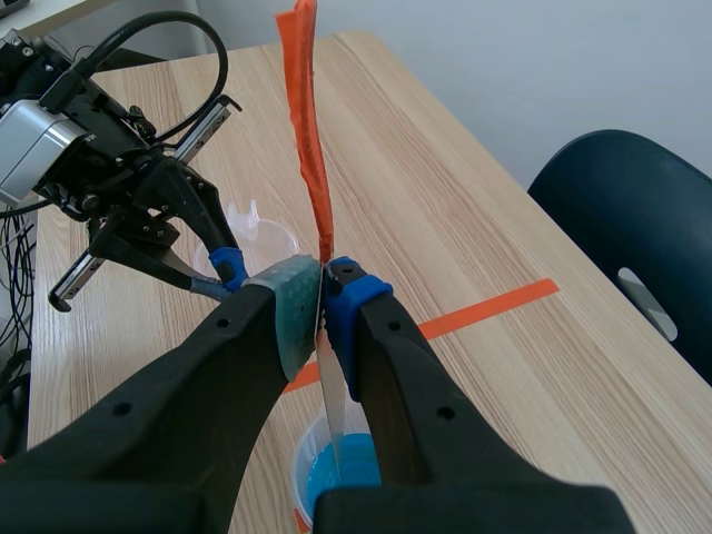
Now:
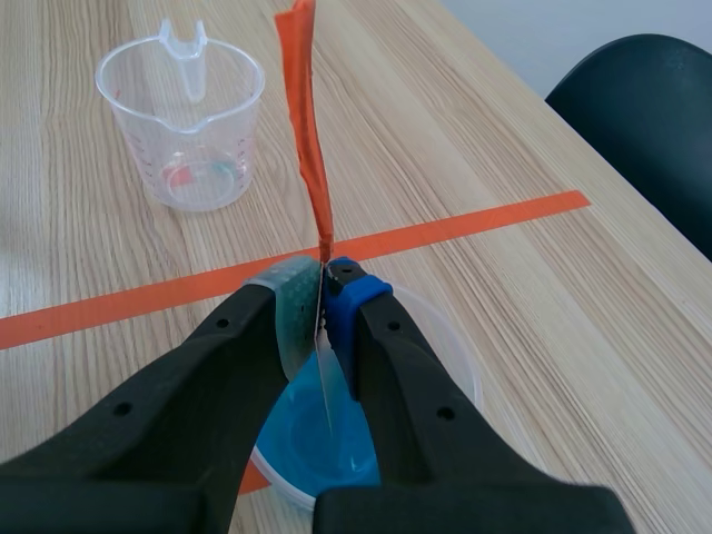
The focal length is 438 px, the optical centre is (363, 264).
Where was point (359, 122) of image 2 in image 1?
[373, 238]
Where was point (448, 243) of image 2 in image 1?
[440, 338]
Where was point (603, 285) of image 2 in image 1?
[562, 362]
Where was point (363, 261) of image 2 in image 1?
hidden
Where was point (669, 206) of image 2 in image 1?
[640, 273]
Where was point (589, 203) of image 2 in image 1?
[557, 289]
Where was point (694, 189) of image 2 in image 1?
[658, 261]
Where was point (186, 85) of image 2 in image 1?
[247, 246]
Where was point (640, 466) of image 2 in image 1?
hidden
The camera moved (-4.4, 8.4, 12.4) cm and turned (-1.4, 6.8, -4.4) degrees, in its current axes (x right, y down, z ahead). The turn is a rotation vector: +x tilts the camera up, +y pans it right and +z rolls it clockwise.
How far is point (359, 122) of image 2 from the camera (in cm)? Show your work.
In image 1: (373, 238)
Lens distortion: small
Without the rotation = (373, 238) rotated by (1.4, -6.8, 4.4) degrees = (323, 226)
Parallax in y = 226 − 122 = 104 px
Pixels from centre = 226 − 264 = -38 px
Depth = (focal length × move down − pixels from centre × move ahead) / parallax = (438 × 8.4 − (-38) × 12.4) / 104 = (3679.2 − (-471.2)) / 104 = 4150.4 / 104 = 39.9 cm
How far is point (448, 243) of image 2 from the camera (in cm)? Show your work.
In image 1: (440, 338)
Lens distortion: small
Without the rotation = (440, 338) rotated by (1.4, -6.8, 4.4) degrees = (382, 330)
Parallax in y = 330 − 243 = 87 px
Pixels from centre = 330 − 264 = 66 px
Depth = (focal length × move down − pixels from centre × move ahead) / parallax = (438 × 8.4 − 66 × 12.4) / 87 = (3679.2 − 818.4) / 87 = 2860.8 / 87 = 32.9 cm
